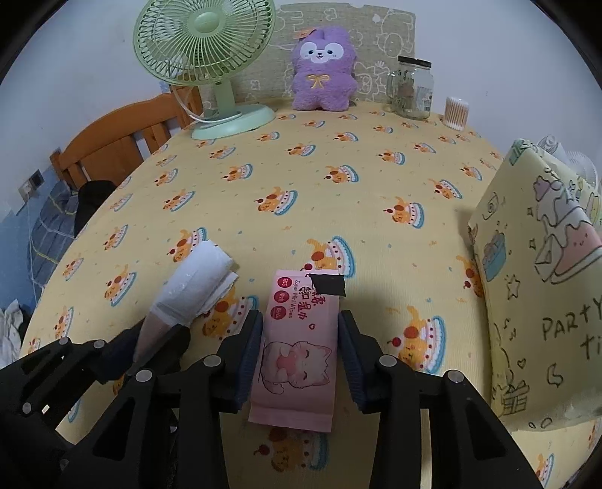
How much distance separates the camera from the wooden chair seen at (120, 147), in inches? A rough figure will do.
23
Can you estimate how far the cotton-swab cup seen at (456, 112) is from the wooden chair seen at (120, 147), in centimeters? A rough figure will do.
102
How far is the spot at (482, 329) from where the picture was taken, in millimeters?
113
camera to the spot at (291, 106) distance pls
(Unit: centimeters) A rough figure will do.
46
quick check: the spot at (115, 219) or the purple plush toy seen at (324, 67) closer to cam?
spot at (115, 219)
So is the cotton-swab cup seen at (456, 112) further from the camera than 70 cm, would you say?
Nope
